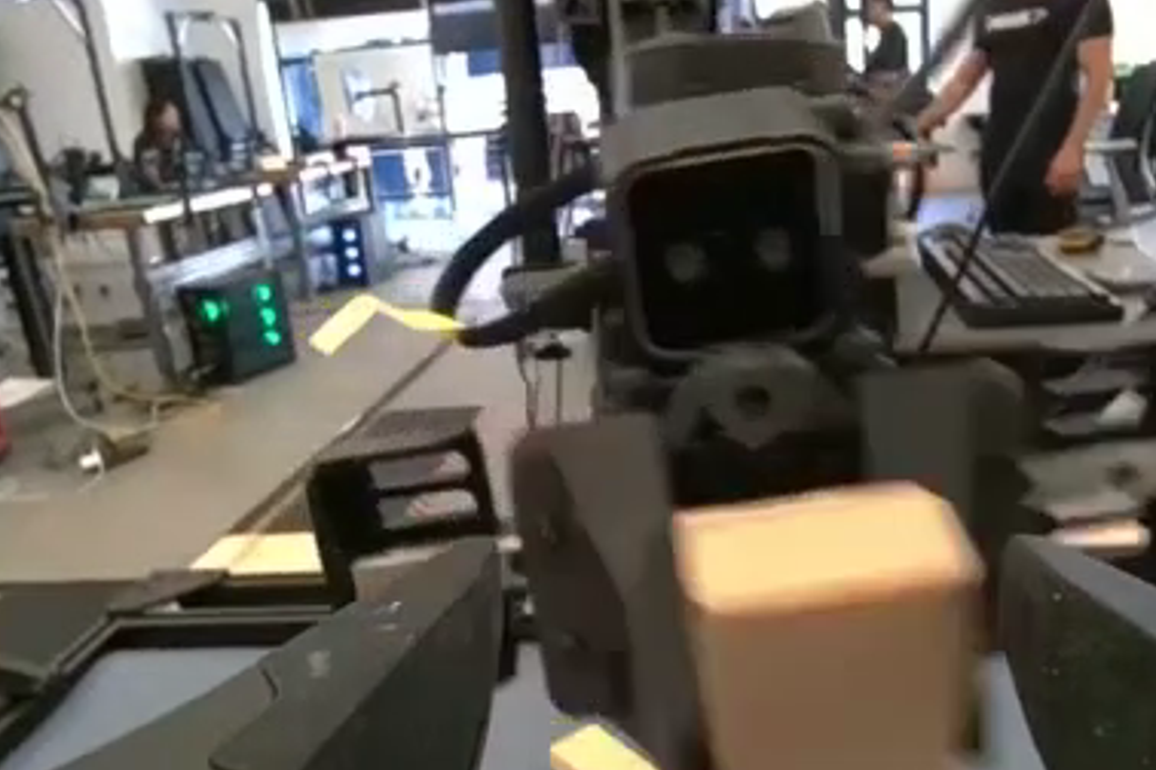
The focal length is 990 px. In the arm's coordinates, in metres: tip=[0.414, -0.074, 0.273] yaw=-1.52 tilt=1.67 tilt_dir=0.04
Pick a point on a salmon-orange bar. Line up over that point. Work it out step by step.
Salmon-orange bar: at (827, 572)
Going straight down, the gripper lands at: (748, 600)
Error right in the image ≈ 0.008 m
Error up in the image ≈ -0.003 m
Image right, in the arm's axes = (cos(yaw), sin(yaw)) = (cos(-1.52), sin(-1.52)) = (0.051, -0.999)
Image up, in the arm's axes = (-sin(yaw), cos(yaw)) = (0.999, 0.051)
Move = error right × image right + error up × image up = 0.008 × (0.051, -0.999) + (-0.003) × (0.999, 0.051) = (-0.003, -0.008) m
New position = tip + move = (0.414, -0.074) + (-0.003, -0.008) = (0.411, -0.082) m
Length of the move = √((-0.003)² + (-0.008)²) = 0.009 m
Lined up to begin with (within 0.02 m)? 0.009 < 0.02, so yes
